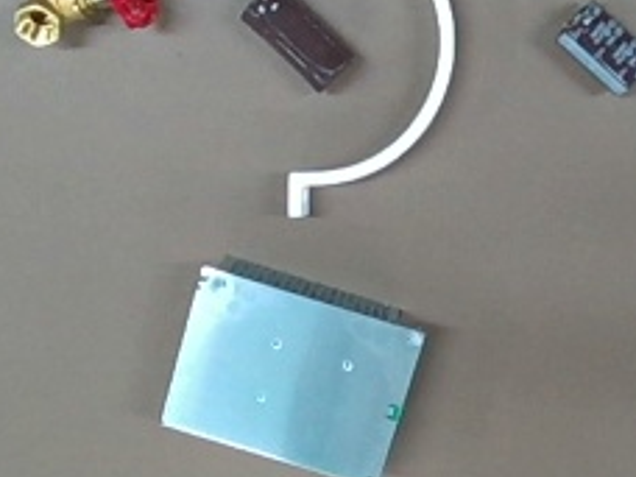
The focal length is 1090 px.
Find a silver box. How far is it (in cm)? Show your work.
Position in the image: (294, 372)
Edge pixels: (184, 337), (403, 404)
Size in the image = sqrt((403 - 184)^2 + (404 - 337)^2) = 229 px
Real size ≈ 12.9 cm
Depth = focal length * real size / size in the image = 1090 * 12.9 / 229 = 61.4 cm
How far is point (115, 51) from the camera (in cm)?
62.3
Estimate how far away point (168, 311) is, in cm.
64.8
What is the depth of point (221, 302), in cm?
60.7
